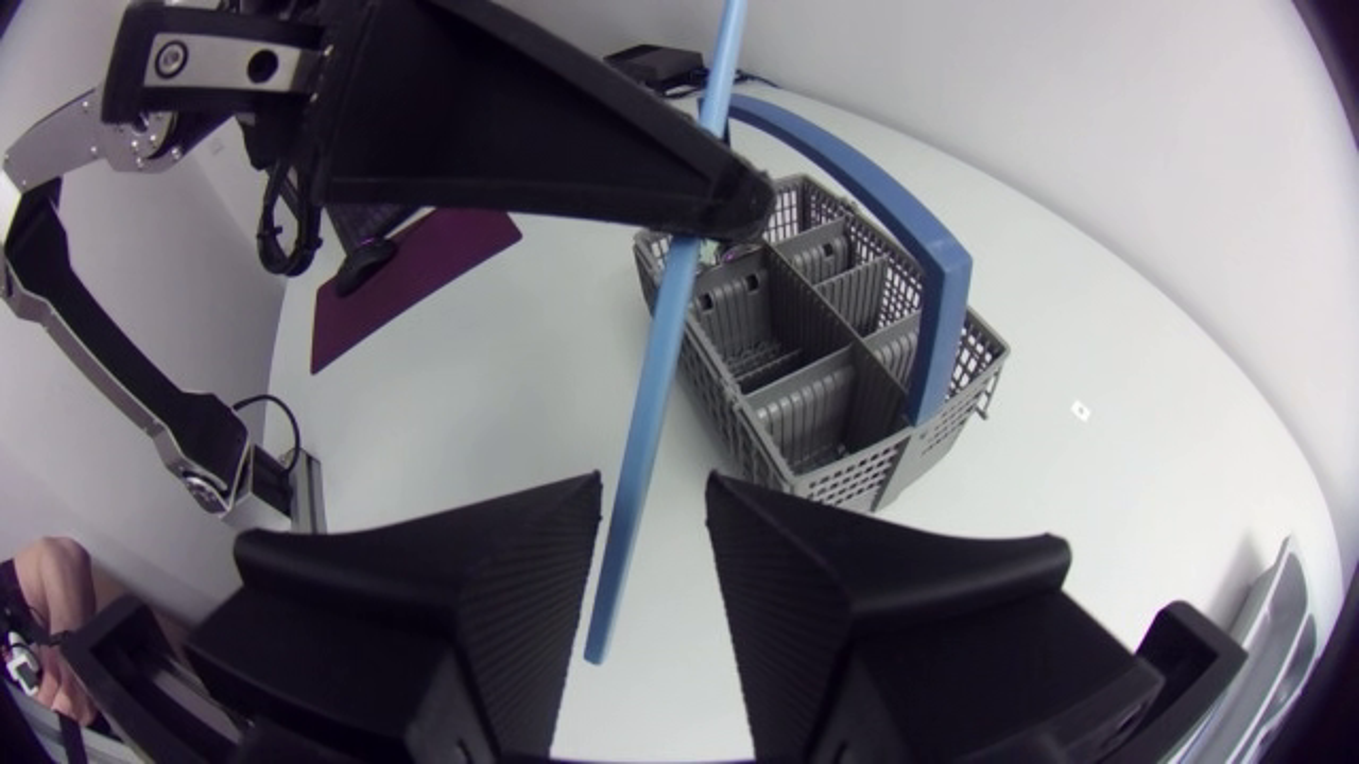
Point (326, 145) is 12 in above the work surface.
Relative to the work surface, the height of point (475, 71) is 12 in.
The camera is 12 in above the work surface.
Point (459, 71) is 12 in above the work surface.
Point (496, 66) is 12 in above the work surface.
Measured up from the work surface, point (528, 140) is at 11 in.
